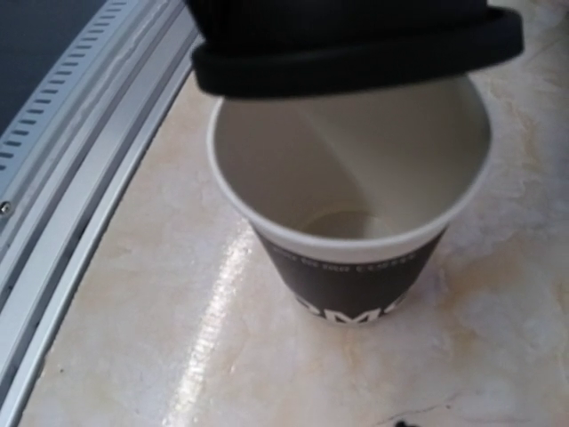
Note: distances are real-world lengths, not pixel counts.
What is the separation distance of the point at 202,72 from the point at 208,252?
150 millimetres

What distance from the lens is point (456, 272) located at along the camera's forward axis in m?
0.218

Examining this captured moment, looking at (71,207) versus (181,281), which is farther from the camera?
(71,207)

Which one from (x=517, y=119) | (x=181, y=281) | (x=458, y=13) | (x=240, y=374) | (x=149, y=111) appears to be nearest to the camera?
(x=458, y=13)

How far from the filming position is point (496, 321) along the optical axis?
0.203 meters

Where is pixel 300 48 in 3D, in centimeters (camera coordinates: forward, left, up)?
(8.7, -0.4, 3.3)

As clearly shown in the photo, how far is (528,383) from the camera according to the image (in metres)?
0.185

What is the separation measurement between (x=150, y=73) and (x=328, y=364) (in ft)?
0.813

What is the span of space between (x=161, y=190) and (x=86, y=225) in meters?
0.050

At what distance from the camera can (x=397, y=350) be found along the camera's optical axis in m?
0.202

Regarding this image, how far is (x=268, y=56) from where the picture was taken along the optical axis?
0.086 m

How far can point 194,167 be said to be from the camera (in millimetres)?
275

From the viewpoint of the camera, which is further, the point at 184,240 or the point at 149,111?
the point at 149,111

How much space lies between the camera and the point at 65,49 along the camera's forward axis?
1.194 ft

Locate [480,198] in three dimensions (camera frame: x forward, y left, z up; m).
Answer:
(0.239, -0.111, 0.008)

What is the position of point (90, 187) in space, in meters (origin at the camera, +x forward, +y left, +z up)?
(0.277, 0.121, 0.017)

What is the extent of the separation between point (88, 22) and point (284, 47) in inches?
14.62

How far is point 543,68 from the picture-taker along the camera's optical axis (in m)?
0.287

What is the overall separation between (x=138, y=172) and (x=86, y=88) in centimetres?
10.5

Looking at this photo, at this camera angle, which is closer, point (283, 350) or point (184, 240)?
point (283, 350)

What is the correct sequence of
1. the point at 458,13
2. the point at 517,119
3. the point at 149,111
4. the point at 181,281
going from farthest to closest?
1. the point at 149,111
2. the point at 517,119
3. the point at 181,281
4. the point at 458,13

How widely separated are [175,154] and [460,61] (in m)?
0.226

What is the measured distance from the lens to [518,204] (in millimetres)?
234
